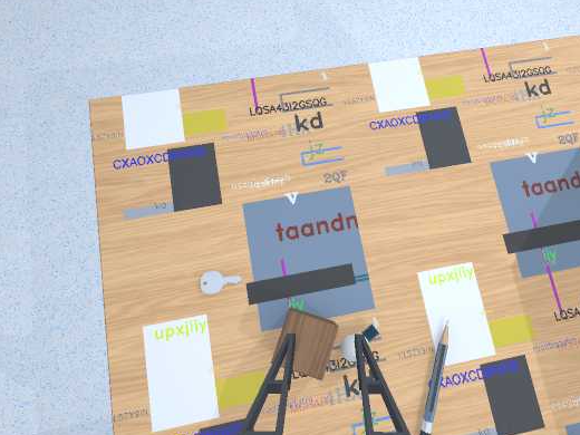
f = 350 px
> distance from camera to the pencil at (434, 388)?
About 0.353 m
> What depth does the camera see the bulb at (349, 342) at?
About 0.352 m
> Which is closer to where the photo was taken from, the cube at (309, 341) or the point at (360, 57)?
The cube at (309, 341)
